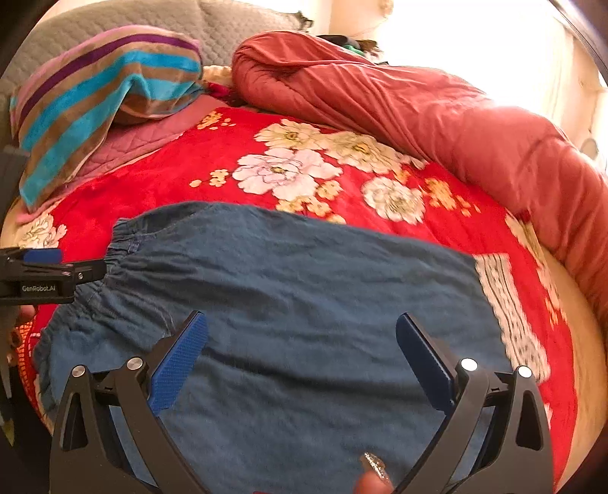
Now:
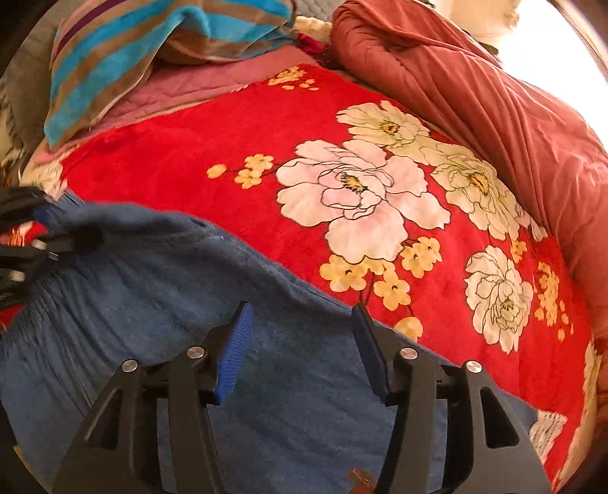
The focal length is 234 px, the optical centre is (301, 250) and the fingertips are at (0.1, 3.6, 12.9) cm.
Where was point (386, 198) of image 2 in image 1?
[299, 171]
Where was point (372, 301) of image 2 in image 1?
[309, 213]
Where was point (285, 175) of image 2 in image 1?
[238, 176]
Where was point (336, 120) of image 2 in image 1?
[255, 141]
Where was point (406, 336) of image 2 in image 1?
[335, 222]
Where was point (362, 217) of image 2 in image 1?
[289, 183]
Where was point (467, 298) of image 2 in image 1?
[367, 203]
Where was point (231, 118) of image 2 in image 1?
[183, 155]
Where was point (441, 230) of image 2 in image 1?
[338, 177]
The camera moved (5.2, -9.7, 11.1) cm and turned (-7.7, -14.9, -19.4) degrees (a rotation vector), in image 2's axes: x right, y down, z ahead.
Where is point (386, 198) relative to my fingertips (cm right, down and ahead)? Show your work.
Match in image 1: (299, 171)
Lens distortion: small
With the camera's turn undone = (299, 171) rotated by (7.7, 14.9, 19.4) degrees = (397, 145)
Shift in y = 145 - 198 = -53 px
Pixels from centre = 145 - 250 = -105 px
Depth = (focal length * move down - pixels from centre * move ahead) / shift = (234 * (-9.7) - (-105) * 11.1) / (-53) = (-2269.8 - (-1165.5)) / (-53) = -1104.3 / (-53) = 20.8 cm
Right of the camera ≈ 8.1 cm
Down from the camera ≈ -5.0 cm
From the fingertips = (right, down, depth) - fingertips = (8.1, -5.0, 20.8) - (0.1, 3.6, 12.9) = (8.0, -8.6, 7.9) cm
Between the fingers? no
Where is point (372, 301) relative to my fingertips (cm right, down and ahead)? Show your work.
Match in image 1: (309, 213)
Lens distortion: small
With the camera's turn undone = (309, 213) rotated by (7.7, 14.9, 19.4) degrees = (391, 194)
Shift in y = 194 - 301 = -107 px
Pixels from centre = 194 - 250 = -56 px
Depth = (focal length * move down - pixels from centre * move ahead) / shift = (234 * (-9.7) - (-56) * 11.1) / (-107) = (-2269.8 - (-621.6)) / (-107) = -1648.2 / (-107) = 15.4 cm
Right of the camera ≈ 5.0 cm
Down from the camera ≈ 3.5 cm
From the fingertips = (right, down, depth) - fingertips = (5.0, 3.5, 15.4) - (0.1, 3.6, 12.9) = (4.9, -0.1, 2.5) cm
Between the fingers? no
